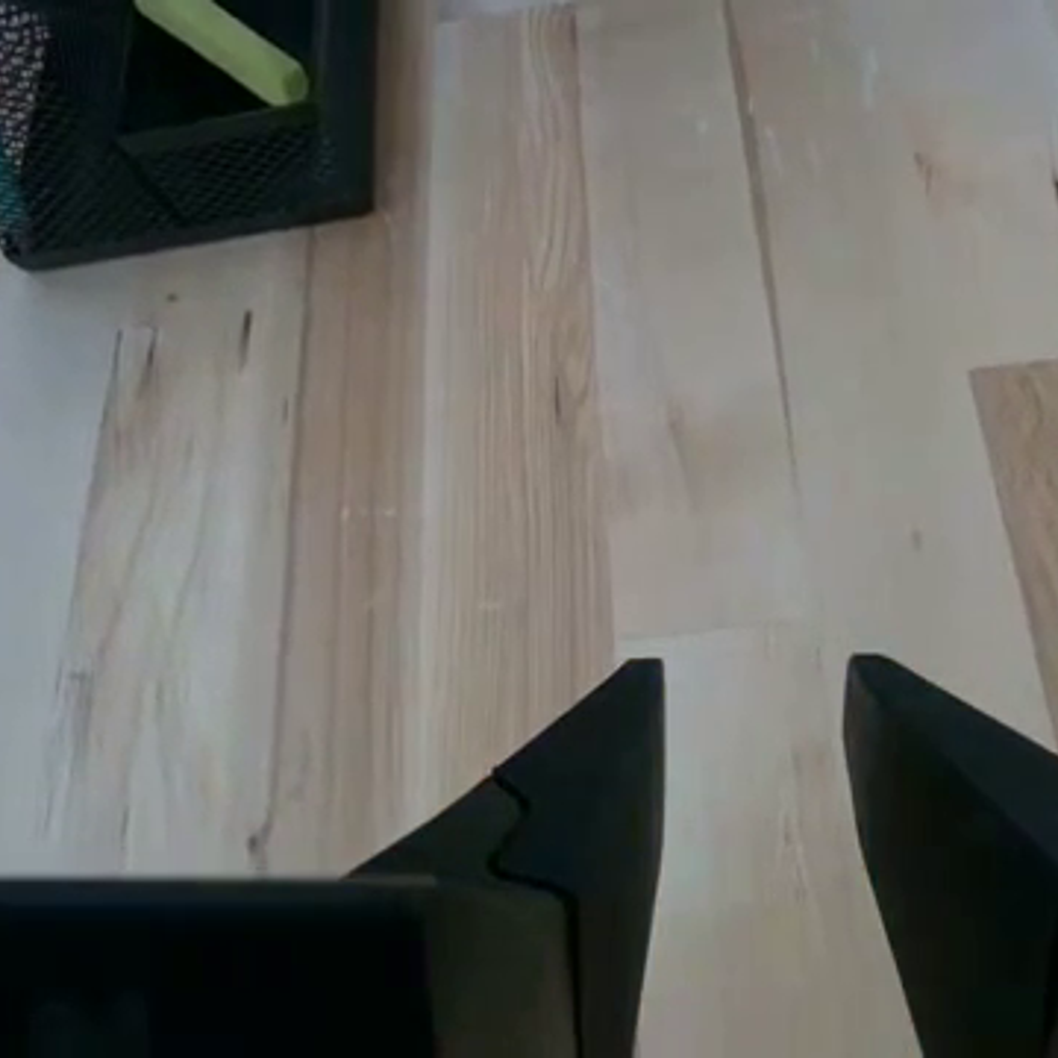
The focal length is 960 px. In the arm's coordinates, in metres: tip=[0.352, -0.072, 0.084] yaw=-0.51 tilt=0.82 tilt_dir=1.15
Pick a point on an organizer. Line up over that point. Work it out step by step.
Organizer: pixel (95, 133)
Spot straight below the gripper: (768, 838)
Offset right in the image ≈ -0.159 m
Offset up in the image ≈ 0.164 m
Image right, in the arm's axes = (cos(yaw), sin(yaw)) = (cos(-0.51), sin(-0.51)) = (0.873, -0.488)
Image up, in the arm's axes = (-sin(yaw), cos(yaw)) = (0.488, 0.873)
Move = offset right · image right + offset up · image up = -0.159 · (0.873, -0.488) + 0.164 · (0.488, 0.873) = (-0.059, 0.221) m
Goal = tip + move = (0.352, -0.072) + (-0.059, 0.221) = (0.293, 0.149) m
Distance to move = √((-0.059)² + 0.221²) = 0.229 m
Lined up to begin with (within 0.02 m)? 0.229 ≥ 0.02, so no
